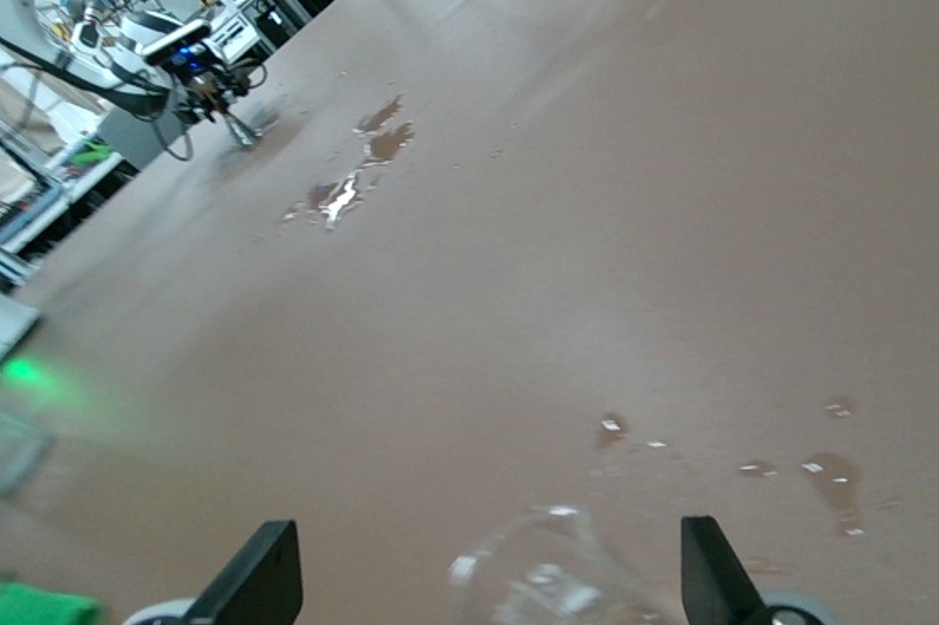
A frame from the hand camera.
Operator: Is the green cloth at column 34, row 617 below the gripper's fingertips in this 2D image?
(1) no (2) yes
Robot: 2
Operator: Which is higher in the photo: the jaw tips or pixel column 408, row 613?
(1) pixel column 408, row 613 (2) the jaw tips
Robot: 2
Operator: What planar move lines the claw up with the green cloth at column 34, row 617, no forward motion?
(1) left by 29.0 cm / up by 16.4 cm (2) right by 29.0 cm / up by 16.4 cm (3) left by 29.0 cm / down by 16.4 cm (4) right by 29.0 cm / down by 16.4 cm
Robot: 3
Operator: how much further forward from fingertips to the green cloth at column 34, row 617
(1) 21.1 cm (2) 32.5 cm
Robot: 1
